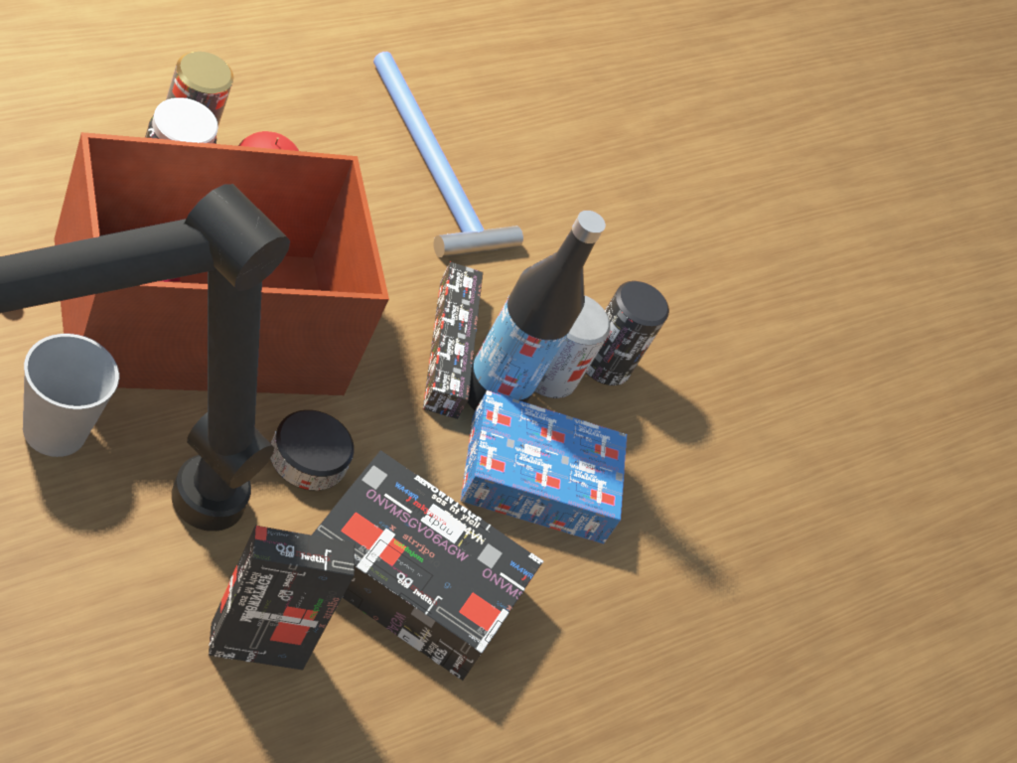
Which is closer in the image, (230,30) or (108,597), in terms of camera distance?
(108,597)

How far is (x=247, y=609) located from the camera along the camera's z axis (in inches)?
70.46

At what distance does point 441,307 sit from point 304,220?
187 millimetres

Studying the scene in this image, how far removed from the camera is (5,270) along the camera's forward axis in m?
1.514

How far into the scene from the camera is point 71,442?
6.270ft

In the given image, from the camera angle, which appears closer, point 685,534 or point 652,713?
point 652,713

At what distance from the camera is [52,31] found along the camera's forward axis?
7.508ft

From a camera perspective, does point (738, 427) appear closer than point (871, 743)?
No

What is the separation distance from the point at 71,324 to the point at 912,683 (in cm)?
99.9

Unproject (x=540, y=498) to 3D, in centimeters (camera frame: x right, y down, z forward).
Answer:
(3.5, 12.5, 205.5)

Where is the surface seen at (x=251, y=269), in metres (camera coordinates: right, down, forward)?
(-0.203, -0.088, 1.512)

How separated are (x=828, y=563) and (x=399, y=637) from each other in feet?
1.799

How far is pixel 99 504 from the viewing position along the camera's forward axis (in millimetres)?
1915

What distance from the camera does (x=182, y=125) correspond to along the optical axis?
208.2 centimetres

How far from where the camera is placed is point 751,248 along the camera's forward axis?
248.8 centimetres

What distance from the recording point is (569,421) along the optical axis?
2.130 metres

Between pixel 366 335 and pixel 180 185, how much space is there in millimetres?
263
